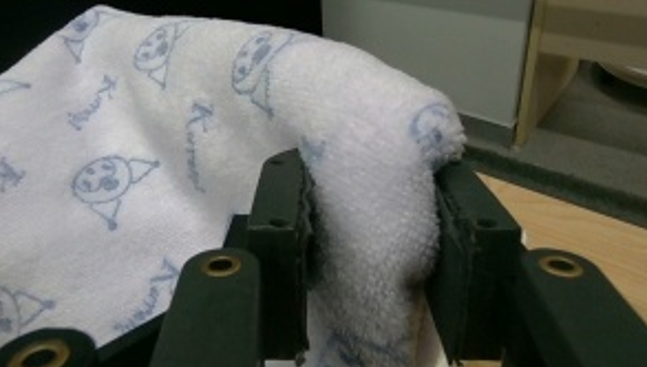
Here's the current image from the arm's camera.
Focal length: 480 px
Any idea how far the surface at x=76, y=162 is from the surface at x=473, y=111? Going straight from the surface at x=76, y=162 to the surface at x=473, y=111 covers 148.4cm.
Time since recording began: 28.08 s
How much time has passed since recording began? 28.08 s
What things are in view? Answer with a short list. Towel, gripper, wooden surface, grey panel
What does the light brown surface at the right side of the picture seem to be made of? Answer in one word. Wood
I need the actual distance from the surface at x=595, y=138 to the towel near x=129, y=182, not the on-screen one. The segment joining the surface at x=595, y=138 and the towel near x=129, y=182 has a length of 161.8cm.
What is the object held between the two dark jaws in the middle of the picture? A white patterned towel
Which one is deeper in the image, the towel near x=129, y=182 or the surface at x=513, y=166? Of the surface at x=513, y=166 and the towel near x=129, y=182, the more remote from the camera is the surface at x=513, y=166.
